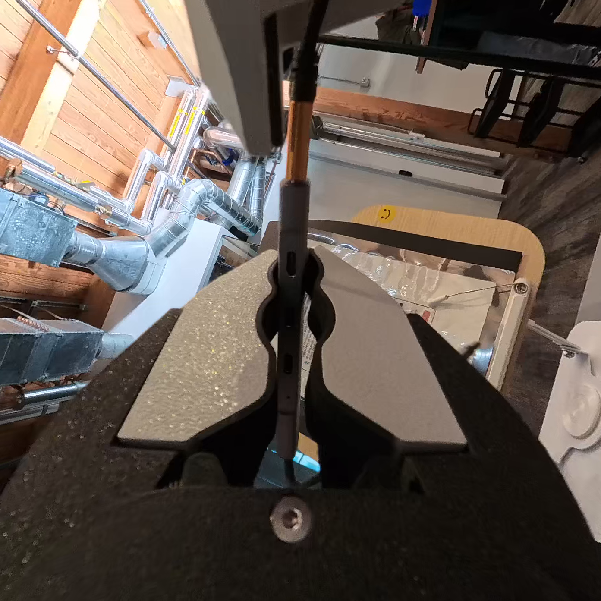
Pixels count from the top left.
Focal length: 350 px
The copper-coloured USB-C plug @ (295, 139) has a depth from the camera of 9 cm.
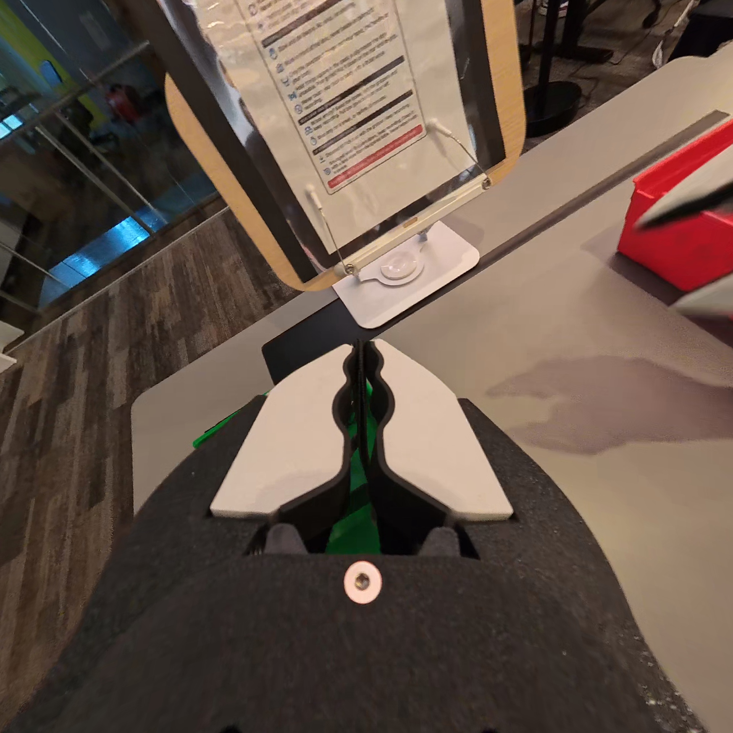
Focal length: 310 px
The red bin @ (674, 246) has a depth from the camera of 35 cm.
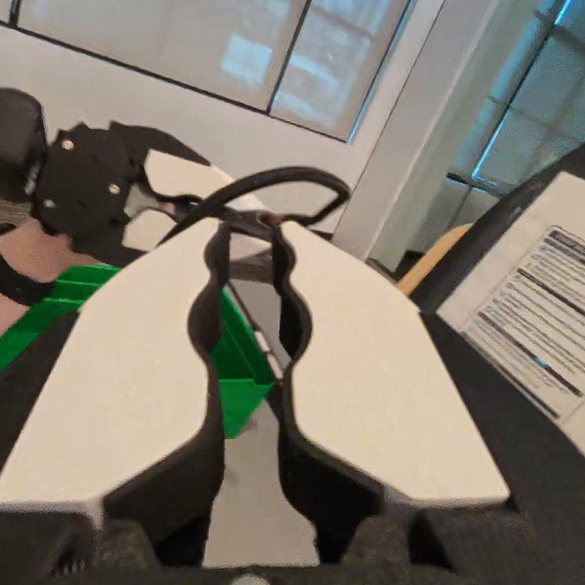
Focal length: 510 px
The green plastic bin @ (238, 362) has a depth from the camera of 64 cm.
